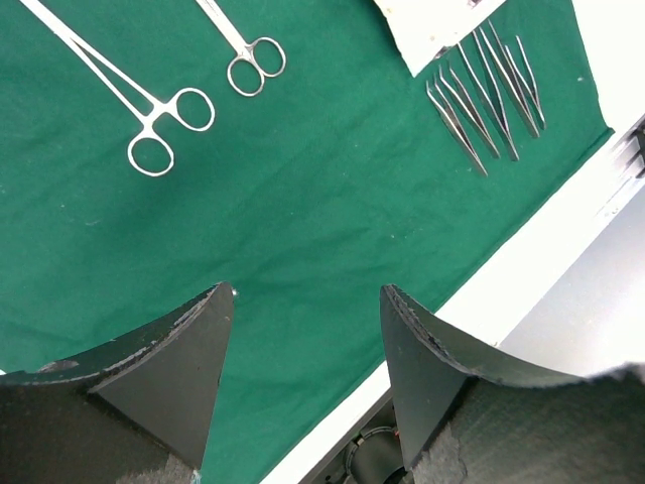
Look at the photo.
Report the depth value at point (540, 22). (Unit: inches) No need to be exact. approximately 15in
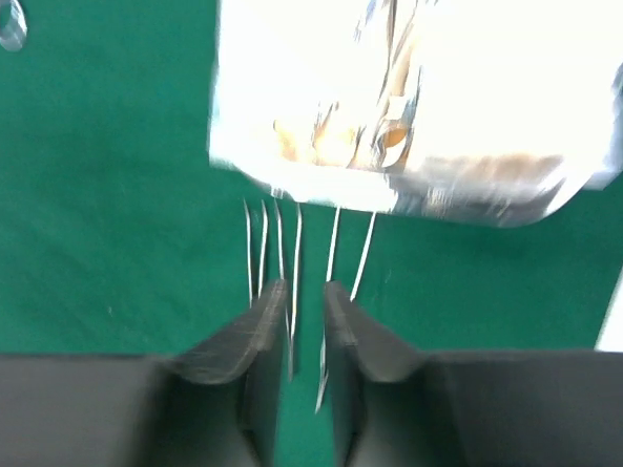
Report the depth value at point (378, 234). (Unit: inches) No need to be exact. approximately 9in
